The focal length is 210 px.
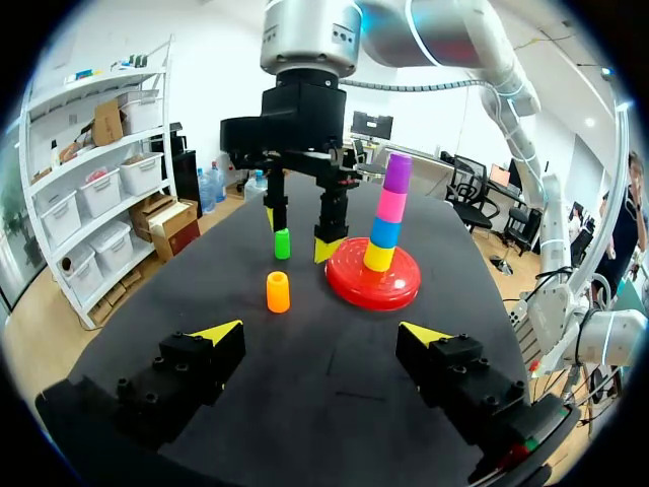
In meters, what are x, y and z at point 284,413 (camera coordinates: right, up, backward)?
(-0.049, -0.174, -0.171)

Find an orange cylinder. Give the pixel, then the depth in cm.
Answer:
[277, 291], 27.3 cm

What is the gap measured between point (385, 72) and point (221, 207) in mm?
2823

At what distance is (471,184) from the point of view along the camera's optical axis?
199.1cm

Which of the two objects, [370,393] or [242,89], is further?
[242,89]

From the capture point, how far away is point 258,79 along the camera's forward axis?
7.534ft

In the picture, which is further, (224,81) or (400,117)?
(400,117)

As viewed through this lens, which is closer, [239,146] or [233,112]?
[239,146]

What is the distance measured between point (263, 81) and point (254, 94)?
0.304 metres

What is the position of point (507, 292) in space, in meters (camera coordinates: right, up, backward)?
(1.720, -0.438, -1.516)

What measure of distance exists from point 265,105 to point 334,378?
1.012 feet

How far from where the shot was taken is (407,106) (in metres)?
2.278

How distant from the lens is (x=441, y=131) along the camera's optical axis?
7.447 ft

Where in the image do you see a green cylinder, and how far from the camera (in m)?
(282,244), 0.379 m

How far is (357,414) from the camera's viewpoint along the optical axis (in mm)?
178

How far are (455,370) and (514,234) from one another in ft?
8.756

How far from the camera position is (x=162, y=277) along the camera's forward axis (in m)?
0.300

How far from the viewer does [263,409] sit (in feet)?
0.560

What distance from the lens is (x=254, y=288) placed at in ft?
1.062
